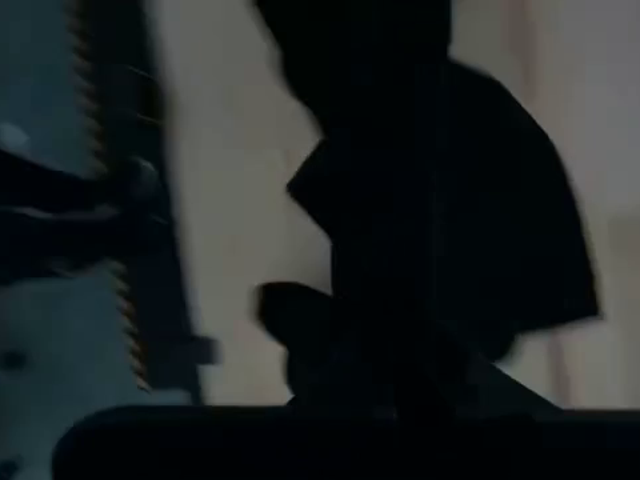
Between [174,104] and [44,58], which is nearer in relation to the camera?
[174,104]

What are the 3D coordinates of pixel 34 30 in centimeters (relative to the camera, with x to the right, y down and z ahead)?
(-89.2, -65.7, 141.2)

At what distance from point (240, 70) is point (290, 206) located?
13.3 centimetres

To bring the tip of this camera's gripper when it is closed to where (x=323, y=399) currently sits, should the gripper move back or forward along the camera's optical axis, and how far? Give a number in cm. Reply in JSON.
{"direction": "back", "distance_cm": 4.9}

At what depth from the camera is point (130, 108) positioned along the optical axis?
419mm

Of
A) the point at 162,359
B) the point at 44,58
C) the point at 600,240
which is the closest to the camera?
the point at 600,240

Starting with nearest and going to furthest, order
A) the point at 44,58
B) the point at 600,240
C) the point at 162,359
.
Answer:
the point at 600,240
the point at 162,359
the point at 44,58

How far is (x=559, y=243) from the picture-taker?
1.144 feet

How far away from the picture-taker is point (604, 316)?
0.347 m

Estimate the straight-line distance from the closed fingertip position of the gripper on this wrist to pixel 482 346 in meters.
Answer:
0.296

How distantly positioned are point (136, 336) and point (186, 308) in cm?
6.4

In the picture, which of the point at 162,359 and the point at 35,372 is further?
the point at 35,372

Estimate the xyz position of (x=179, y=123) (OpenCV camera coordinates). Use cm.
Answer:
(-13.4, -11.2, 42.4)

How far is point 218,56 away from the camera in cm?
40.8

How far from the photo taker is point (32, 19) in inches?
55.53

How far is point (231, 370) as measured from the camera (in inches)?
17.16

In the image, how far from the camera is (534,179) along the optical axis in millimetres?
348

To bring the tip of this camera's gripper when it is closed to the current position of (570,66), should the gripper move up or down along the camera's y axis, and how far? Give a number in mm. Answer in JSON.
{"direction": "up", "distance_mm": 161}

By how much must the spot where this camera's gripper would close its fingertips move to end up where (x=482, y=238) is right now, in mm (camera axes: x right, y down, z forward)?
(120, -21, 252)

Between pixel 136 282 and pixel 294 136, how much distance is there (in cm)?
21.7

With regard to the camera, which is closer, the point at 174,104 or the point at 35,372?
the point at 174,104

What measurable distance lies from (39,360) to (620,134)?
1744 mm

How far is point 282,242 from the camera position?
1.346 ft

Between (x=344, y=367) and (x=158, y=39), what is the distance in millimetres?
440

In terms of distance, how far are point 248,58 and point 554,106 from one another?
0.887 ft

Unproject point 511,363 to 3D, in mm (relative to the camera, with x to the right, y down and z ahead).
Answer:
(170, 109, 370)

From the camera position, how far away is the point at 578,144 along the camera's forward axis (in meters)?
0.340
